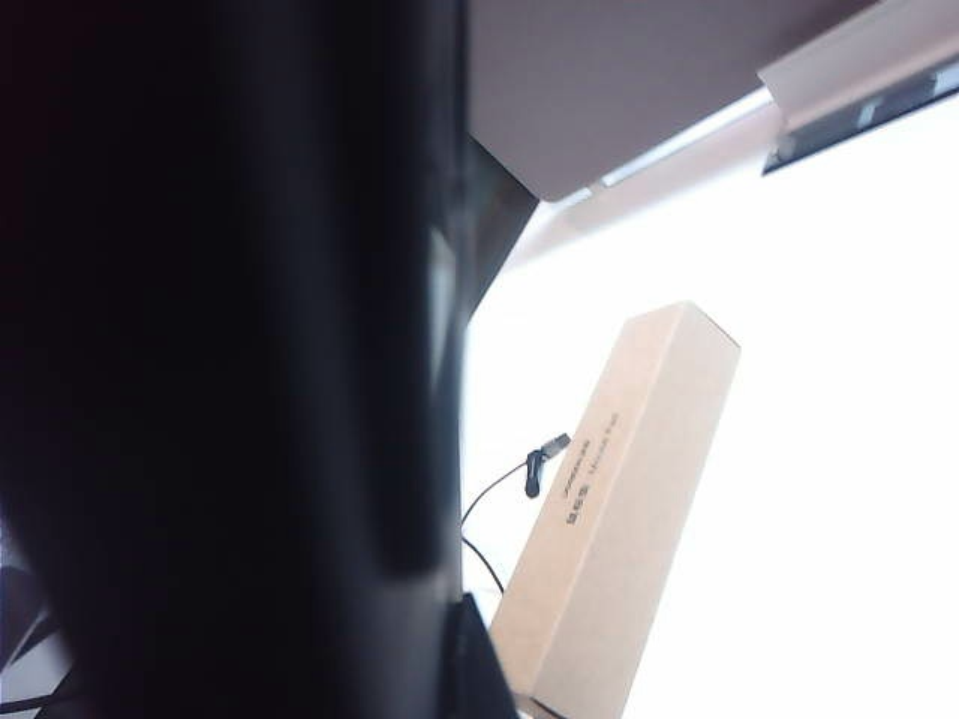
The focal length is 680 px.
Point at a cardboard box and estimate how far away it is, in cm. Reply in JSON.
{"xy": [577, 607], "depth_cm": 40.2}
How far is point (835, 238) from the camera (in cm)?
52.3
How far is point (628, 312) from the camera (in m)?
0.701
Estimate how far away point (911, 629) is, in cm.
31.2
